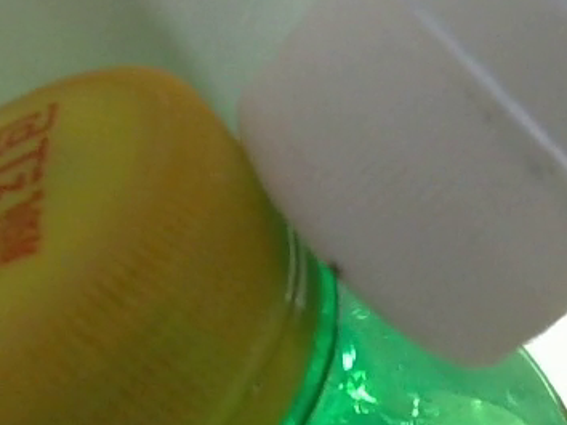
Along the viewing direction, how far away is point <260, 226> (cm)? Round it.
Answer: 5 centimeters
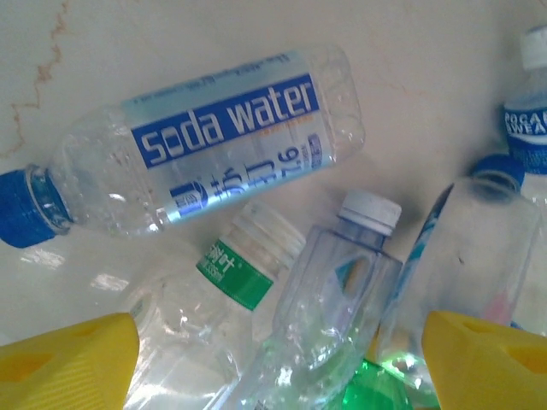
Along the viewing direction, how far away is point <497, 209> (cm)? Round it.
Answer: 19 centimeters
